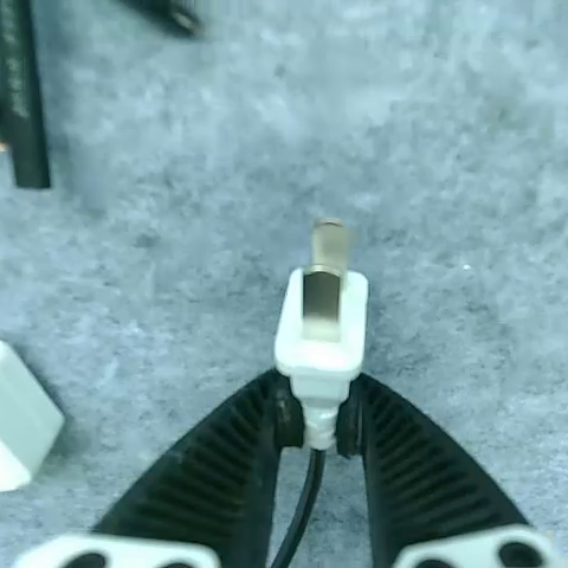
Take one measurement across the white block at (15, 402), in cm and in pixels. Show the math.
Physical span ≈ 2.9 cm
Endpoints: (15, 352), (15, 489)
Apparent span = 489 − 352 = 137 px
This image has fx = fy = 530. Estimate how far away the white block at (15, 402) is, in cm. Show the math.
Depth = focal length × physical span / apparent span = 530 × 2.9 / 137 = 11.2 cm
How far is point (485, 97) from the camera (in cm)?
9.1
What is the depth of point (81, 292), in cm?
10.8
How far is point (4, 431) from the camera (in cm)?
10.8
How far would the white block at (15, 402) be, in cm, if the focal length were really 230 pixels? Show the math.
Depth = focal length × physical span / apparent span = 230 × 2.9 / 137 = 4.9 cm
